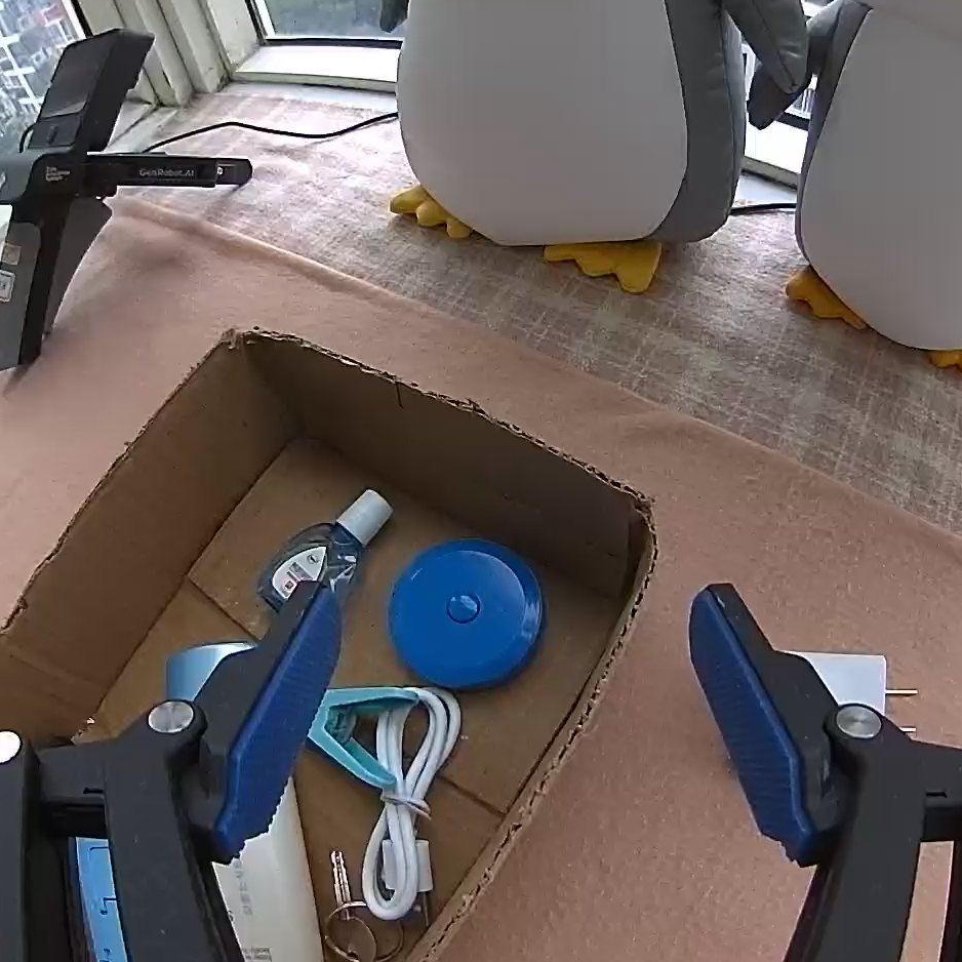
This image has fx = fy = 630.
Question: The round blue tape measure at (467, 605) from the cardboard box at (279, 430), distance in millimeters?
Answer: 111

Question: what is distance of the round blue tape measure at (467, 605) to the camera
Answer in millimeters.
Answer: 192

Question: Ignore everything else; how wide is the round blue tape measure at (467, 605) in millimeters?
Answer: 50

